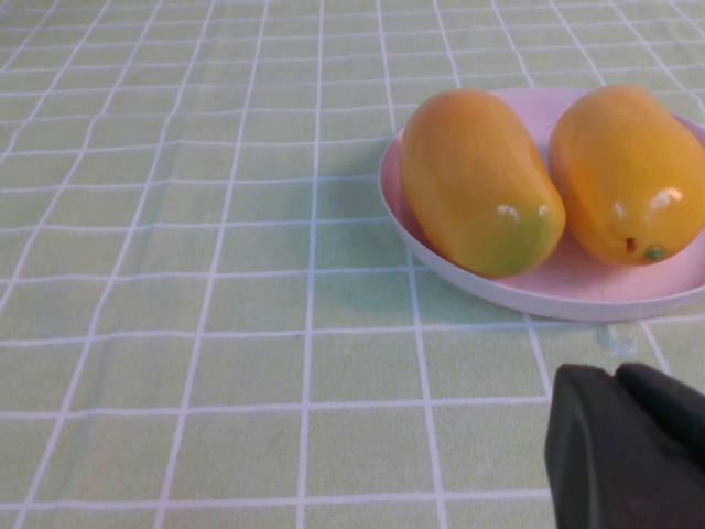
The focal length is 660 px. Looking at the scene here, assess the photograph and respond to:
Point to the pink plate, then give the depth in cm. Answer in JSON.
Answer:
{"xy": [573, 291], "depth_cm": 29.9}

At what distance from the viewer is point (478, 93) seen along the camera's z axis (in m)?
0.318

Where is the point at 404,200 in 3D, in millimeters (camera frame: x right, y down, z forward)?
(29, -38, 340)

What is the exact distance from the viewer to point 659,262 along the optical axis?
12.15 inches

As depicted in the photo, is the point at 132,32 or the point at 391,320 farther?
the point at 132,32

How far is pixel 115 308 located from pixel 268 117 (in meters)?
0.182

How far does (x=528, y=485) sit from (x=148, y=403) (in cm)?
14.8

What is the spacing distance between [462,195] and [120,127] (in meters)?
0.260

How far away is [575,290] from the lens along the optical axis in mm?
300

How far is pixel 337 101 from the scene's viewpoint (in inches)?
17.66

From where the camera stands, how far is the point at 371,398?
264mm

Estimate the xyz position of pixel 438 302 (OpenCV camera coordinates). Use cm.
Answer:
(4.1, 1.3, 30.1)

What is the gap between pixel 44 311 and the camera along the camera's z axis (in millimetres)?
312

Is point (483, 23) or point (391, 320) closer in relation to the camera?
point (391, 320)

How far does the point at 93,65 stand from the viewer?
1.667 ft

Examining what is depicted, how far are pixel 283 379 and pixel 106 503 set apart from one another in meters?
0.079

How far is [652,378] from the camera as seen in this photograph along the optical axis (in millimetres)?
105

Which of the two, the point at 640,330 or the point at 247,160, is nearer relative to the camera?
the point at 640,330
